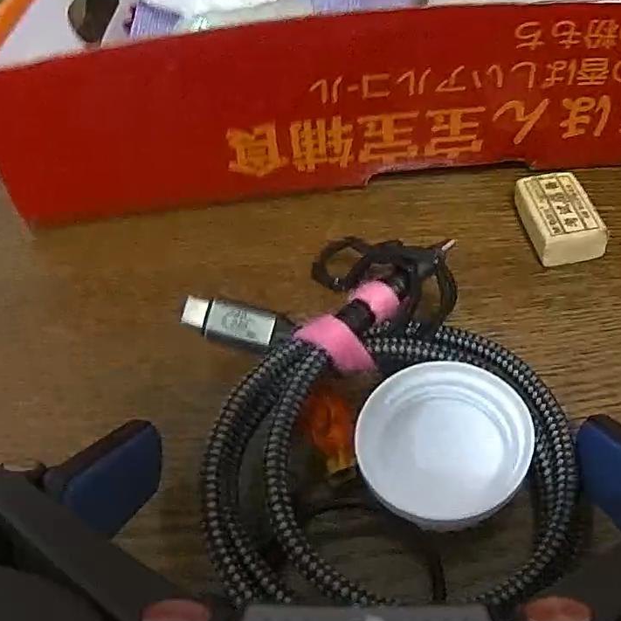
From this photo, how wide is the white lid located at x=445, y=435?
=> Approximately 40 millimetres
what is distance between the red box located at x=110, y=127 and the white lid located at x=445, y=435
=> Approximately 142 millimetres
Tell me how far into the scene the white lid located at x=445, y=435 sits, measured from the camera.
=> Approximately 145 millimetres
